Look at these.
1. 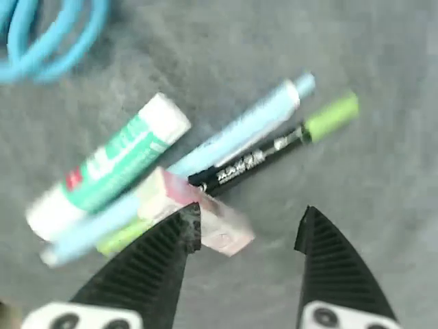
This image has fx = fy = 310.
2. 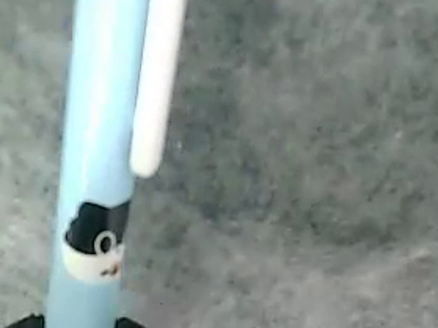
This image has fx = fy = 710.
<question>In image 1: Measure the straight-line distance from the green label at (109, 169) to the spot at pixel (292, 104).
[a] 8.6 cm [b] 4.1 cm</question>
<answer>[a]</answer>
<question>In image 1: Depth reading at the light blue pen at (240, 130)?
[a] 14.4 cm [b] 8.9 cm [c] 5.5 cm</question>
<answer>[a]</answer>
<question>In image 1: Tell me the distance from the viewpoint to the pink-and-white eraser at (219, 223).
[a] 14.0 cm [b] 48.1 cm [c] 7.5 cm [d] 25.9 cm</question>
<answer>[a]</answer>
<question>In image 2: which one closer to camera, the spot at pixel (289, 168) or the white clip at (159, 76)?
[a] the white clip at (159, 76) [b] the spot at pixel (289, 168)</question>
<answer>[a]</answer>
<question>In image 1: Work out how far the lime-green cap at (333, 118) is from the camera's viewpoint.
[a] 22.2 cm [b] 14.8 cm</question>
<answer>[b]</answer>
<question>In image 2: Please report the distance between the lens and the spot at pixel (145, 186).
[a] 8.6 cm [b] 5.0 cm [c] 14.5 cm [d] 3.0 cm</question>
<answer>[c]</answer>
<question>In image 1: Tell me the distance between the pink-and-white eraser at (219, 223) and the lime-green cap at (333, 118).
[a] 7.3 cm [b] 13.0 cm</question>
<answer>[a]</answer>
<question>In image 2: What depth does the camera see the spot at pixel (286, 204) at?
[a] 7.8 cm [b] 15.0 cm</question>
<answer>[b]</answer>
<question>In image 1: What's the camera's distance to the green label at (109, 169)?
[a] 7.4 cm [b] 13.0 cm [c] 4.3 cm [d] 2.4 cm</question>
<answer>[b]</answer>
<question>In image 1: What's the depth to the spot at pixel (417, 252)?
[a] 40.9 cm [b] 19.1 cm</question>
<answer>[b]</answer>
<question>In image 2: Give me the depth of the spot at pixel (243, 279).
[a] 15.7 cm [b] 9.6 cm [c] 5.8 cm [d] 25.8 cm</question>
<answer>[a]</answer>
